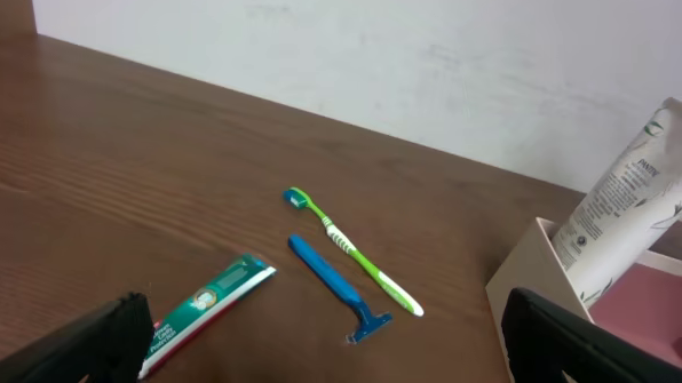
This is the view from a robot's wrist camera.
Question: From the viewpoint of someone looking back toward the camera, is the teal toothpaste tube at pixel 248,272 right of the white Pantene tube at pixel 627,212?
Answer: Yes.

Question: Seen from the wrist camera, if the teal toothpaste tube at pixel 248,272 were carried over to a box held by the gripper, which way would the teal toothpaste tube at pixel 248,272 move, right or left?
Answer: Right.

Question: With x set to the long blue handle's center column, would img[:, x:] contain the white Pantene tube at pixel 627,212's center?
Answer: Yes.

